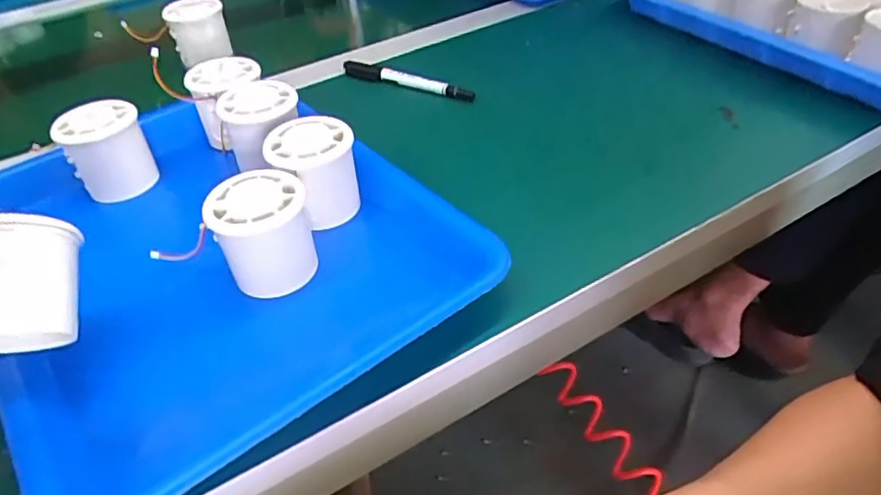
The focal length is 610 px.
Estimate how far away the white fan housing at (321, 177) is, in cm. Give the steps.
Endpoints: (314, 115), (314, 230)
Real size ~ 7.6 cm
Size in the image = 230 - 115 = 115 px
Depth = focal length * real size / size in the image = 610 * 7.6 / 115 = 40.3 cm
